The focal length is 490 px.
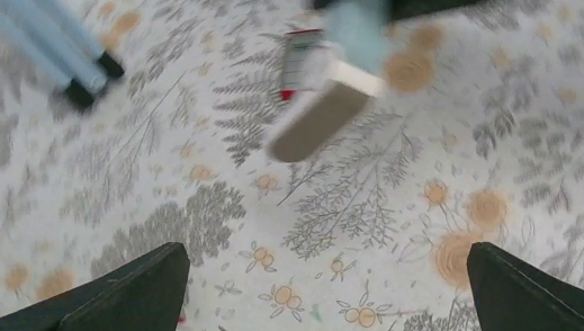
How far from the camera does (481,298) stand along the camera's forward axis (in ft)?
0.431

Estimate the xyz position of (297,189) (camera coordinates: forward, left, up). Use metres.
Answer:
(0.379, -0.005, -0.019)

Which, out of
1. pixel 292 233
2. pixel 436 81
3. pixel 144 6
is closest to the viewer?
pixel 292 233

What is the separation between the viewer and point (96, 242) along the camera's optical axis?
0.399m

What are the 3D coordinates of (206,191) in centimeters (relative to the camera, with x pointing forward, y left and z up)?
(39.8, 6.8, -2.2)

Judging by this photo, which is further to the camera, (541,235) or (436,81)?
(436,81)

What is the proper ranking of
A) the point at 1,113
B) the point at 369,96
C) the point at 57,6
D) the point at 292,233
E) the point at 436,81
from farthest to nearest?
the point at 1,113, the point at 57,6, the point at 436,81, the point at 292,233, the point at 369,96

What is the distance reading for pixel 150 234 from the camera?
390mm

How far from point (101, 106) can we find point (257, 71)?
152 millimetres

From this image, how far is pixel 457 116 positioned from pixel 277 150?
20.3 cm

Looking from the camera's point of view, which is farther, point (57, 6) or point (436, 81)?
point (57, 6)

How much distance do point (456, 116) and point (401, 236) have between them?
11.1 centimetres

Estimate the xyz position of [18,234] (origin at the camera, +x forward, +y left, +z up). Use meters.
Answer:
(0.422, 0.227, -0.058)

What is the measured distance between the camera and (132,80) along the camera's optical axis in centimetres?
48.3

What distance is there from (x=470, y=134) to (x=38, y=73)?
16.90 inches

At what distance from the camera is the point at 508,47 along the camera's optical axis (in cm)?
39.8

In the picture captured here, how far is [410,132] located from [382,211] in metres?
0.072

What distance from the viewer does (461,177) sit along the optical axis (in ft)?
1.149

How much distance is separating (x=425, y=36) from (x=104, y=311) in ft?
1.279

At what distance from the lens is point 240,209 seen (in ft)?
1.253

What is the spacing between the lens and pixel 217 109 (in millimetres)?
439

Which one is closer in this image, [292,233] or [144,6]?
[292,233]

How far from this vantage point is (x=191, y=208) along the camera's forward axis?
39.4 centimetres
